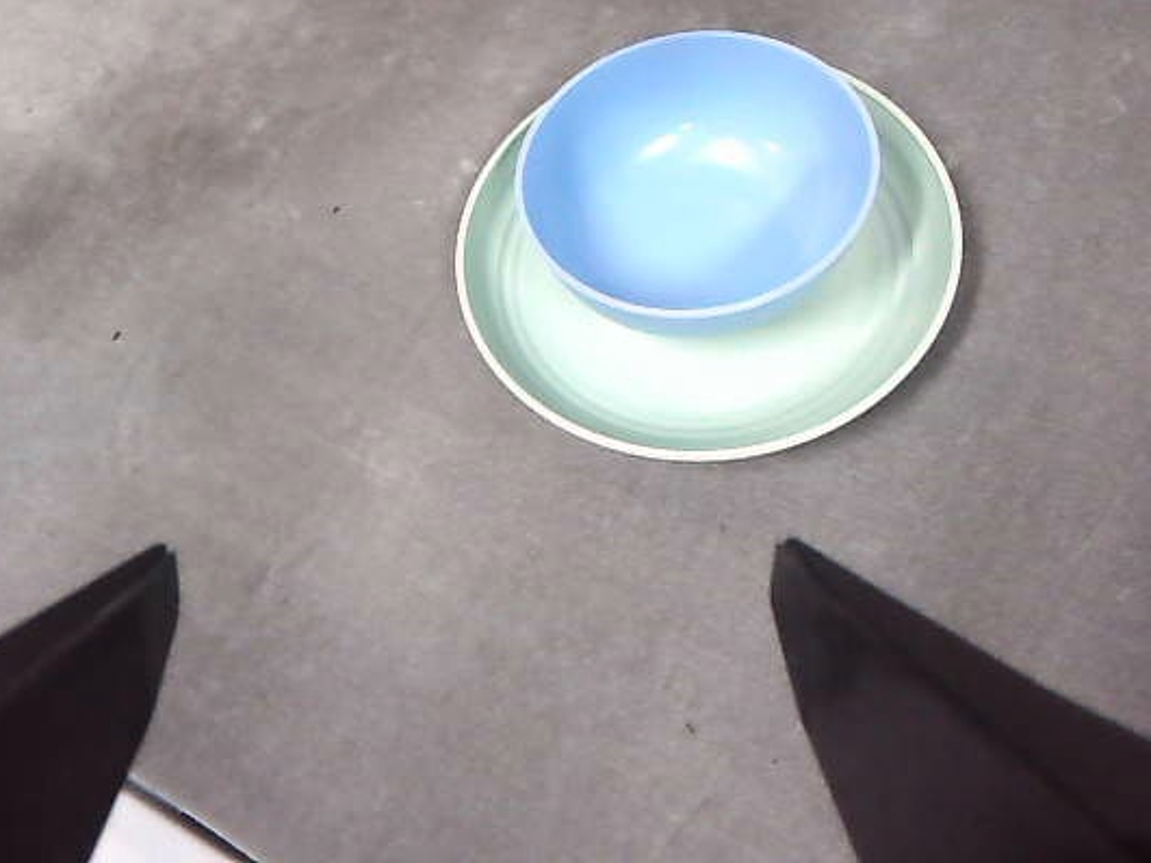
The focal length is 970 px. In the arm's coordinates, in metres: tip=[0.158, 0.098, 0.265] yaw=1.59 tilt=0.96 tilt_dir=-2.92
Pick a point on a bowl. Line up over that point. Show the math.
Bowl: at (703, 178)
Where the gripper would land: (674, 814)
Offset right in the image ≈ 0.041 m
Offset up in the image ≈ 0.256 m
Image right, in the arm's axes = (cos(yaw), sin(yaw)) = (cos(1.59), sin(1.59)) = (-0.019, 1.000)
Image up, in the arm's axes = (-sin(yaw), cos(yaw)) = (-1.000, -0.019)
Move = offset right × image right + offset up × image up = 0.041 × (-0.019, 1.000) + 0.256 × (-1.000, -0.019) = (-0.257, 0.036) m
New position = tip + move = (0.158, 0.098) + (-0.257, 0.036) = (-0.099, 0.134) m
Distance to move = √((-0.257)² + 0.036²) = 0.260 m
Lined up to begin with (within 0.02 m)? 0.260 ≥ 0.02, so no
